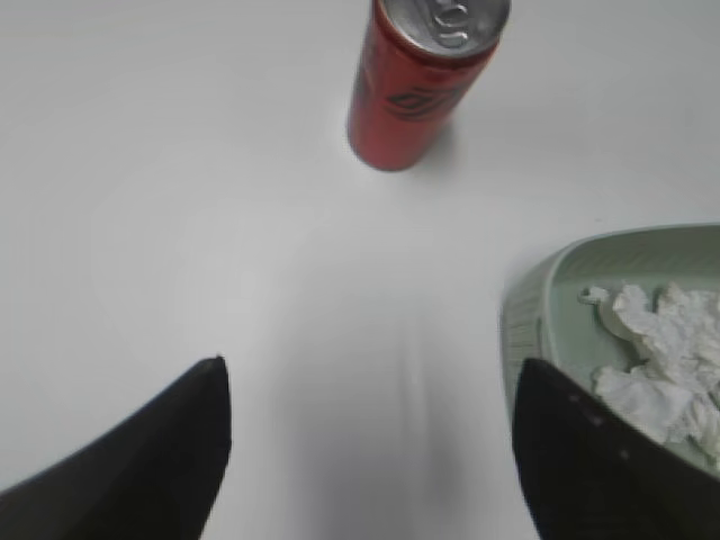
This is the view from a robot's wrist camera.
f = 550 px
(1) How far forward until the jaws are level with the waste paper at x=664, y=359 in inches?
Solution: 8.4
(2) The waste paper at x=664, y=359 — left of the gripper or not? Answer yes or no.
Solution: No.
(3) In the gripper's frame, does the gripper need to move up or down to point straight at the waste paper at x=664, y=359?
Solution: down
